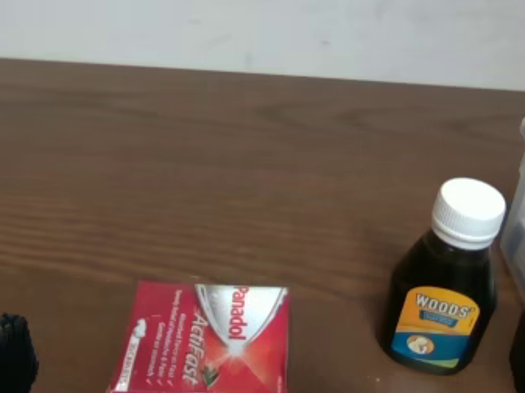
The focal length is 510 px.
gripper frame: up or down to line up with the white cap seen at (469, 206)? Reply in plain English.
It's down in the gripper's frame.

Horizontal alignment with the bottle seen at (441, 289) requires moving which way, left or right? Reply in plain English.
I'm going with right.

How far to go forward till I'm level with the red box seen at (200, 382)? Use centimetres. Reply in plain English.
About 9.7 cm.

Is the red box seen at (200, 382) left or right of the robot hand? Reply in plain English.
Confirmed: left.

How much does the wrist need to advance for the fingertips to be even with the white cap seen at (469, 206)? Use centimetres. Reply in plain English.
Still 12.6 cm.

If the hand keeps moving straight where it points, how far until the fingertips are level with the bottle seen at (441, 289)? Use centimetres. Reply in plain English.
Close to 12.3 cm.

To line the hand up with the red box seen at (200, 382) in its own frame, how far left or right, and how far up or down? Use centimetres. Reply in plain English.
It's 2.8 cm to the left and 12.7 cm down.

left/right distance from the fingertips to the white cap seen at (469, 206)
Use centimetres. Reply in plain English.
About 9.5 cm to the right, I think.

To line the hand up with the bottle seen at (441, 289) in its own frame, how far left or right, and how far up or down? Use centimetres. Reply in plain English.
The sideways and vertical offset from the gripper's axis to the bottle seen at (441, 289) is 8.9 cm to the right and 9.3 cm down.

